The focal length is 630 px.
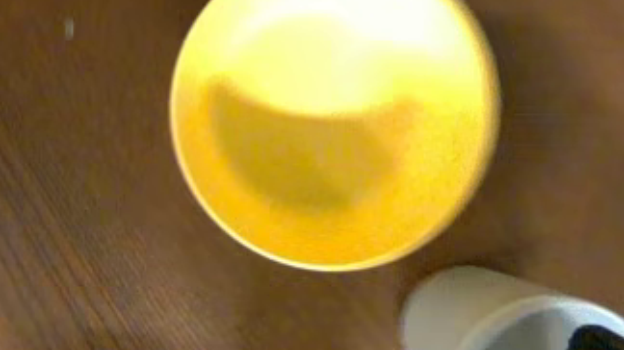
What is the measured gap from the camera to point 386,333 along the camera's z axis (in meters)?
0.30

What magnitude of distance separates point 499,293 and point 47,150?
194 millimetres

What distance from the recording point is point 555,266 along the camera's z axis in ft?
1.00

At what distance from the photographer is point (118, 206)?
10.68 inches

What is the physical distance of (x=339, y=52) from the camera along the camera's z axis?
0.27 metres

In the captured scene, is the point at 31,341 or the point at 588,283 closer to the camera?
the point at 31,341

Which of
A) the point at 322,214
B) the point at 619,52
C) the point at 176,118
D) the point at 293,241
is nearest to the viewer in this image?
the point at 176,118

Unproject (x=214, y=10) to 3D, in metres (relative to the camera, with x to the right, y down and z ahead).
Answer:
(-0.036, -0.061, 0.228)

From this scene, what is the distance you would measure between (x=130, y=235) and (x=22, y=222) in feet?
0.15

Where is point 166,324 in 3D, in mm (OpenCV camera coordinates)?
(-66, 67, 280)

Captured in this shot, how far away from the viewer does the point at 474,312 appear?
22.9 centimetres

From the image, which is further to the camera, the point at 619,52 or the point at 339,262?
the point at 619,52

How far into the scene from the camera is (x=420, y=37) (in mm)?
255

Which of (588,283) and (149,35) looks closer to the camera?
(149,35)

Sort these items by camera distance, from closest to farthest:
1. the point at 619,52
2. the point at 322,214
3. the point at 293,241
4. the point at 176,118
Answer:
the point at 176,118 < the point at 293,241 < the point at 322,214 < the point at 619,52

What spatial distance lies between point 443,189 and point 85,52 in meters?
0.16

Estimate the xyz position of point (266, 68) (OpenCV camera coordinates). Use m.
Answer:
(-0.020, -0.046, 0.269)

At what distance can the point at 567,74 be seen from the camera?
0.971 feet

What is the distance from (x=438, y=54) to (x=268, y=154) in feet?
0.27

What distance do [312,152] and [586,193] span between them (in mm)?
133

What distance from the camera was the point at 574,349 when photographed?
0.322 ft

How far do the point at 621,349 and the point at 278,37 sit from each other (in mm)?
205

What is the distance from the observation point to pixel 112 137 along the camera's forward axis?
0.27 meters
